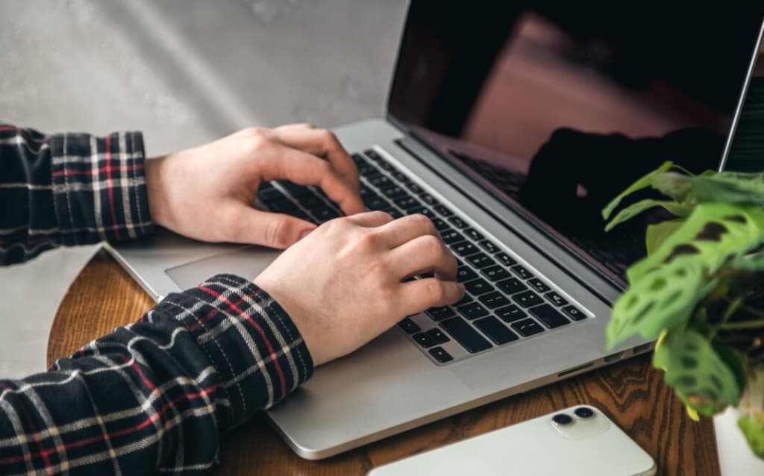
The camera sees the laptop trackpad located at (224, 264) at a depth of 41 in.
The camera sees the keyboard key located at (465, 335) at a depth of 37 in.
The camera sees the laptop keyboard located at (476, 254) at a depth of 41 in.
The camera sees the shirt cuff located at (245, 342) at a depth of 34 in.
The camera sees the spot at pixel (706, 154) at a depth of 38 in.
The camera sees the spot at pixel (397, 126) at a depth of 49 in.
